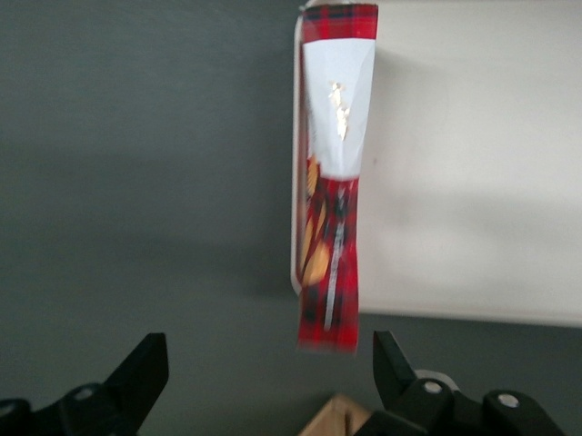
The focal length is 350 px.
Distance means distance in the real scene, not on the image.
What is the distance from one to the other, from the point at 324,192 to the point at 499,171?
181 millimetres

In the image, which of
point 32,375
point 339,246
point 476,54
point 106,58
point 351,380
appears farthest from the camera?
point 32,375

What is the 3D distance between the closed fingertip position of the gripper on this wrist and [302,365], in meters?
0.228

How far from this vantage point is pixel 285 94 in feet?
0.981

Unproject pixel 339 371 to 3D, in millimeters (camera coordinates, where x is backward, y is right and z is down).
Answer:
(-366, 48, 155)

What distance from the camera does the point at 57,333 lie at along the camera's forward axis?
1.288ft

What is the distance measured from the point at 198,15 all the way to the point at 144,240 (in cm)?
21.0

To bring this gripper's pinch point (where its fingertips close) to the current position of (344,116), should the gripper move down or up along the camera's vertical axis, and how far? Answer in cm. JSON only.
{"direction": "up", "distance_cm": 11.0}

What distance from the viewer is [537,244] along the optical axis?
0.308m

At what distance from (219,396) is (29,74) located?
1.216ft

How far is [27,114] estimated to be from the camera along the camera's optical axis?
1.075 ft

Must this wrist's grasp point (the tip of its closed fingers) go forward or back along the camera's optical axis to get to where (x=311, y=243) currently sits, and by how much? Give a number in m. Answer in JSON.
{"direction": "forward", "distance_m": 0.063}

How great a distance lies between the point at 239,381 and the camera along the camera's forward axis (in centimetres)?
38.3

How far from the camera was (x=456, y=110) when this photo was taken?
28.8cm

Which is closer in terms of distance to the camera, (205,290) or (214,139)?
(214,139)

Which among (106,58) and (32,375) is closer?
(106,58)

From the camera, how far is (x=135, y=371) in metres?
0.118

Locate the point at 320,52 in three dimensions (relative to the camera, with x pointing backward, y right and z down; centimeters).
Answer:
(-19.1, 1.5, -9.3)

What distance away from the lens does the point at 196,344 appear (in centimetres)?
37.6

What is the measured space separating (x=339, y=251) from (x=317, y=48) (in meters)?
0.115

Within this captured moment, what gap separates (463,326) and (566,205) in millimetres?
139

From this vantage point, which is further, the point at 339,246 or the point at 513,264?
the point at 513,264

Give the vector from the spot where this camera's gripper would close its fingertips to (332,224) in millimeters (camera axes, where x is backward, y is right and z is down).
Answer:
(-47, 35, -51)

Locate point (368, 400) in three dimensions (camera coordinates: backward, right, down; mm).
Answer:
(-371, 80, 188)

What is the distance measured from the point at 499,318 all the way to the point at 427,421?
29.4cm

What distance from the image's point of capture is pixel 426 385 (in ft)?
0.340

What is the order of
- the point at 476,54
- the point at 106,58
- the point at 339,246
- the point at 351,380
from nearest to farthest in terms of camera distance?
the point at 339,246, the point at 476,54, the point at 106,58, the point at 351,380
